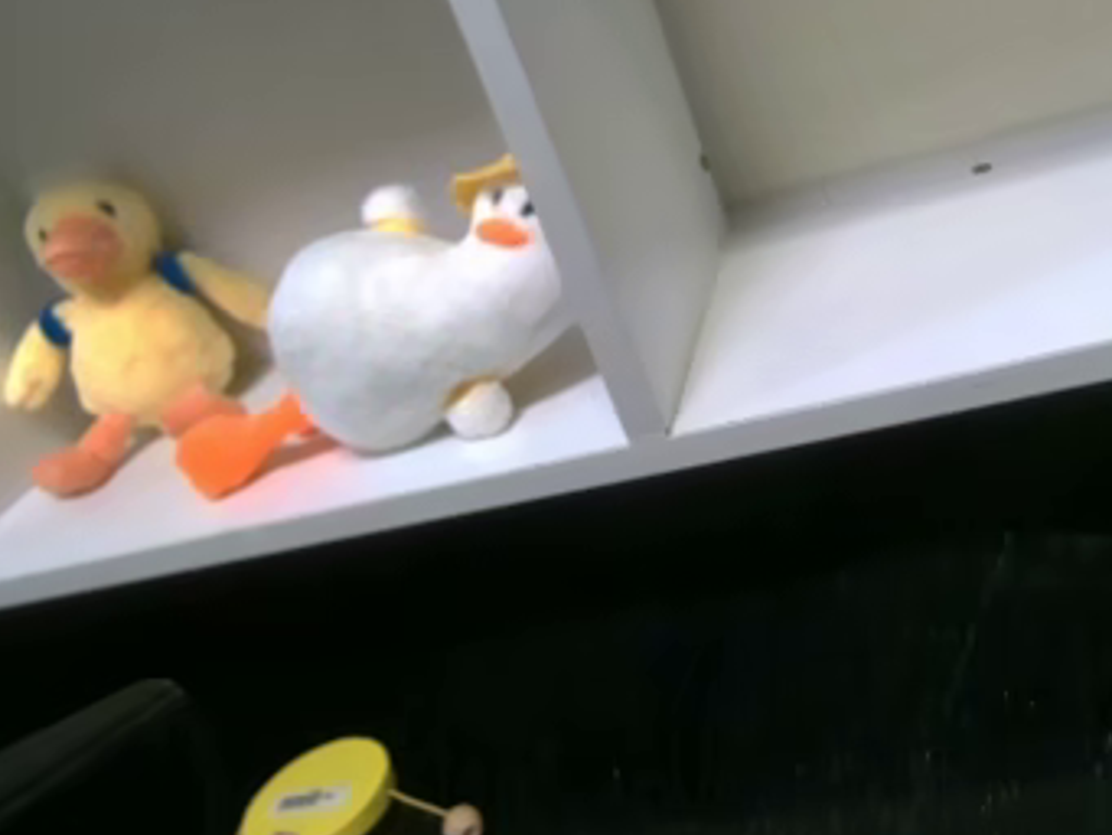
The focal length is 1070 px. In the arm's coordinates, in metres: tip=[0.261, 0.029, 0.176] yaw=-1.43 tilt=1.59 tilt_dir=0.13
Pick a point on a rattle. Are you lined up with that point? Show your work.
Rattle: at (330, 794)
Spot straight below the gripper: below the image
Error right in the image ≈ -0.188 m
Error up in the image ≈ 0.174 m
Image right, in the arm's axes = (cos(yaw), sin(yaw)) = (cos(-1.43), sin(-1.43)) = (0.140, -0.990)
Image up, in the arm's axes = (-sin(yaw), cos(yaw)) = (0.990, 0.140)
Move = error right × image right + error up × image up = -0.188 × (0.140, -0.990) + 0.174 × (0.990, 0.140) = (0.146, 0.210) m
Goal = tip + move = (0.261, 0.029) + (0.146, 0.210) = (0.407, 0.239) m
Distance to move = √(0.146² + 0.210²) = 0.256 m
Lined up (within 0.02 m)? 0.256 ≥ 0.02, so no
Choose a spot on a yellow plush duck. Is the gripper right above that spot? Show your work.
Yellow plush duck: at (141, 337)
Spot straight below the gripper: below the image
Error right in the image ≈ -0.267 m
Error up in the image ≈ 0.328 m
Image right, in the arm's axes = (cos(yaw), sin(yaw)) = (cos(-1.43), sin(-1.43)) = (0.140, -0.990)
Image up, in the arm's axes = (-sin(yaw), cos(yaw)) = (0.990, 0.140)
Move = error right × image right + error up × image up = -0.267 × (0.140, -0.990) + 0.328 × (0.990, 0.140) = (0.287, 0.310) m
Goal = tip + move = (0.261, 0.029) + (0.287, 0.310) = (0.548, 0.339) m
Distance to move = √(0.287² + 0.310²) = 0.422 m
Lined up (within 0.02 m)? 0.422 ≥ 0.02, so no
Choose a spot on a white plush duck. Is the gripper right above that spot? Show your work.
White plush duck: at (409, 314)
Spot straight below the gripper: below the image
Error right in the image ≈ -0.116 m
Error up in the image ≈ 0.239 m
Image right, in the arm's axes = (cos(yaw), sin(yaw)) = (cos(-1.43), sin(-1.43)) = (0.140, -0.990)
Image up, in the arm's axes = (-sin(yaw), cos(yaw)) = (0.990, 0.140)
Move = error right × image right + error up × image up = -0.116 × (0.140, -0.990) + 0.239 × (0.990, 0.140) = (0.220, 0.148) m
Goal = tip + move = (0.261, 0.029) + (0.220, 0.148) = (0.481, 0.177) m
Distance to move = √(0.220² + 0.148²) = 0.265 m
Lined up (within 0.02 m)? 0.265 ≥ 0.02, so no
